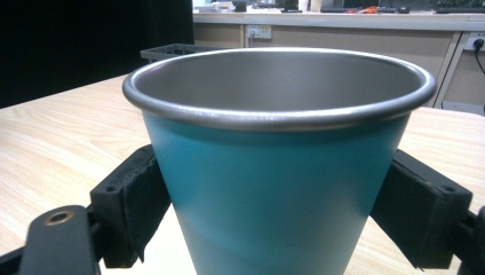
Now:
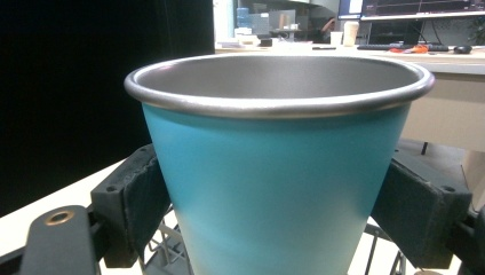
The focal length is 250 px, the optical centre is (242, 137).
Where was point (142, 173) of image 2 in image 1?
on the gripper
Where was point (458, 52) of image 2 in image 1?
[400, 12]
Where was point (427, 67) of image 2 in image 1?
[374, 24]
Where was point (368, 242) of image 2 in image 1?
hidden
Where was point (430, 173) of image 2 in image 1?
on the gripper
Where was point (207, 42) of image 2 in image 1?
[186, 2]
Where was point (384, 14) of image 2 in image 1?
out of view
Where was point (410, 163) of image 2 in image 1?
on the gripper
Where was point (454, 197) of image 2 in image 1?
on the gripper
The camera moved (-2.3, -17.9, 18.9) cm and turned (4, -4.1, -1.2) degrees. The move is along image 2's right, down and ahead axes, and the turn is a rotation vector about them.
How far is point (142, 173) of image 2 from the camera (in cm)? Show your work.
In image 1: it moves with the camera, so can't triangulate
Depth by eye ≈ 7.3 cm
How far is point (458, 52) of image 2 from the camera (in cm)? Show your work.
In image 1: (400, 12)
Lens distortion: small
Without the rotation = (400, 12) rotated by (-4, 4.1, 1.2) degrees = (423, 31)
Shift in x = 423 - 458 = -35 px
Pixels from centre = 423 - 242 = 181 px
Depth = (focal length * move right - pixels from centre * move ahead) / shift = (250 * (-2.3) - 181 * 18.9) / (-35) = (-575 - 3420.9) / (-35) = -3995.9 / (-35) = 114.2 cm
